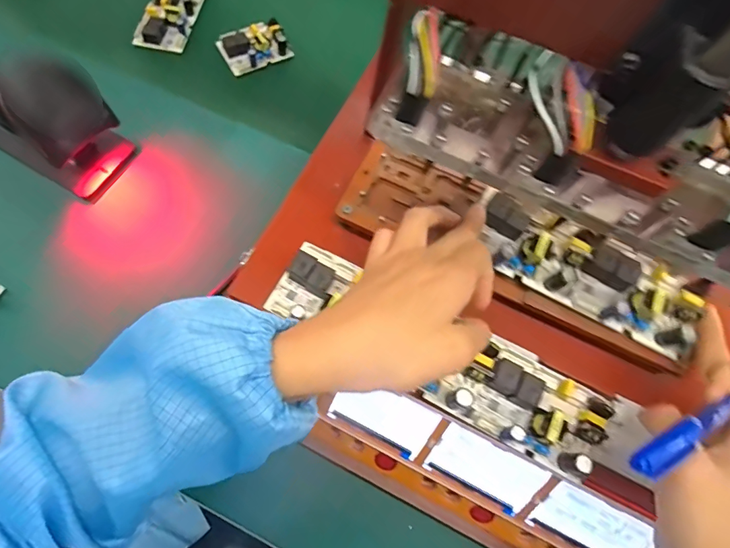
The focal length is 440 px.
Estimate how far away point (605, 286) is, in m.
0.294
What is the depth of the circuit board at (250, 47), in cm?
54.9
